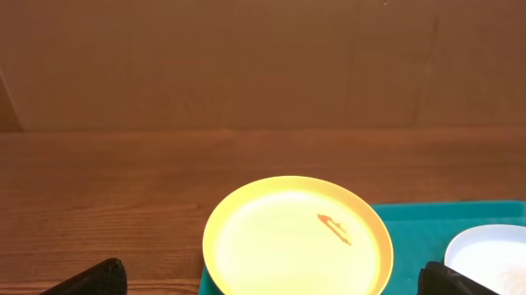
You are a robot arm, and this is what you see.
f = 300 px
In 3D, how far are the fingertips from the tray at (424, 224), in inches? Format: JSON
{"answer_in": 12.6}
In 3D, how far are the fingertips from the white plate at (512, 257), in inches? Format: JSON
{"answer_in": 13.1}
